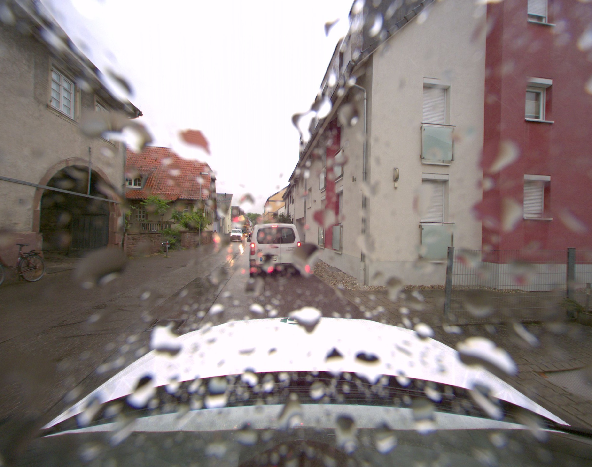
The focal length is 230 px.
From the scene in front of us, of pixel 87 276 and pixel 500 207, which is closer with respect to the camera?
pixel 500 207

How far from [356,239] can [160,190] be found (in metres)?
19.9

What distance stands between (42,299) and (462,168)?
35.5 feet

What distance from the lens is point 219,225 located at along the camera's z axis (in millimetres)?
44071

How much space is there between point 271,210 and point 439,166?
51.1m

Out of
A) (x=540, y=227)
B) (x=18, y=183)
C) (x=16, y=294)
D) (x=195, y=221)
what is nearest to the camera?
(x=16, y=294)

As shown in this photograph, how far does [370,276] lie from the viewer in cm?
668

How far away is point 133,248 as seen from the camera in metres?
12.0

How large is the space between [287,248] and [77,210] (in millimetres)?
9670

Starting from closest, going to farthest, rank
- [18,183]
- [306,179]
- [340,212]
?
1. [18,183]
2. [340,212]
3. [306,179]

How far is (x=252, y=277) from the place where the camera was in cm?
758

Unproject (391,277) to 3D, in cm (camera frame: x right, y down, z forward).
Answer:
(258, 119, 639)

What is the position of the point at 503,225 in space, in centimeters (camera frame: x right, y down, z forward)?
(590, -23, 666)

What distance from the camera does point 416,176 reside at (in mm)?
6831

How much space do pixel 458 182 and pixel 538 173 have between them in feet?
7.20

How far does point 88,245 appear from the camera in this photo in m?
10.4

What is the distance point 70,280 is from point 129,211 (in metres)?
6.44

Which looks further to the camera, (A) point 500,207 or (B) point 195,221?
(B) point 195,221

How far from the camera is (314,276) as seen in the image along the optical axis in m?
7.73

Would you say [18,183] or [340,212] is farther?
[340,212]

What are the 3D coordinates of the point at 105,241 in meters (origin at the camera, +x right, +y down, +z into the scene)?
(-8.48, 0.34, 10.51)

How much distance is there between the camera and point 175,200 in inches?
799

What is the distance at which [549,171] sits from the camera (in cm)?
682
